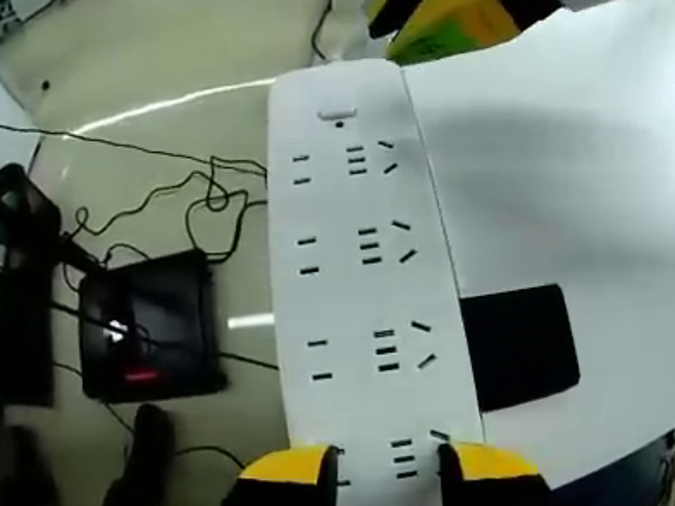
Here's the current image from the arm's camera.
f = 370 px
<question>Report the depth value at the white table seen at (634,195). Give it in mm.</question>
<answer>170 mm.</answer>
<question>I need to know which is nearer the camera, the white power strip seen at (367,296) or the red light seen at (142,376).</question>
<answer>The white power strip.</answer>
<question>How long would a straight line from pixel (162,319) to the white power strip seen at (367,296) be (mm)?</question>
<answer>853 mm.</answer>
<question>How far would I have to move to get from the red light seen at (142,376) to the white table seen at (634,195) in a straight line (mm)?</question>
<answer>992 mm.</answer>
<question>From where this photo was taken, how far away is pixel (424,393) (mm)?</question>
<answer>123 mm.</answer>
<question>whats closer to the camera pixel (617,346) or pixel (162,319)</question>
<answer>Pixel (617,346).</answer>
